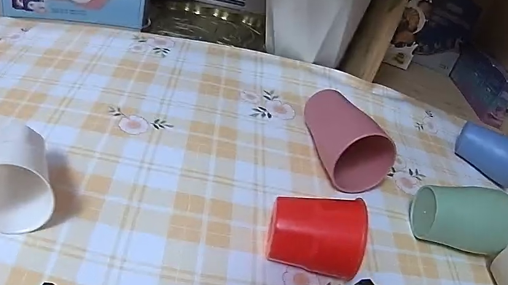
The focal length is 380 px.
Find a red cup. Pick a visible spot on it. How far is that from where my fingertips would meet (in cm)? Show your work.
Where the fingertips would meet: at (204, 277), depth ≈ 13.1 cm
Red cup: at (318, 236), depth ≈ 25.2 cm
Ahead = object depth - fingertip depth = 25.2 - 13.1 = 12.1 cm
Right of the fingertips ≈ 7.9 cm
Down from the fingertips ≈ 0.5 cm
Straight-line distance = sqrt(ahead^2 + right^2 + down^2) = sqrt(12.1^2 + 7.9^2 + 0.5^2) = 14.5 cm
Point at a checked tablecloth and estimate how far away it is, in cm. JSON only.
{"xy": [146, 201], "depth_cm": 30.7}
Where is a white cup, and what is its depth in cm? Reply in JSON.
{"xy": [14, 181], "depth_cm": 25.4}
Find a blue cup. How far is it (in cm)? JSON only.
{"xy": [491, 154], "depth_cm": 41.9}
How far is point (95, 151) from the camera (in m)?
0.337
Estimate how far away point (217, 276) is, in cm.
27.1
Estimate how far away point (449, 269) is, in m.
0.313
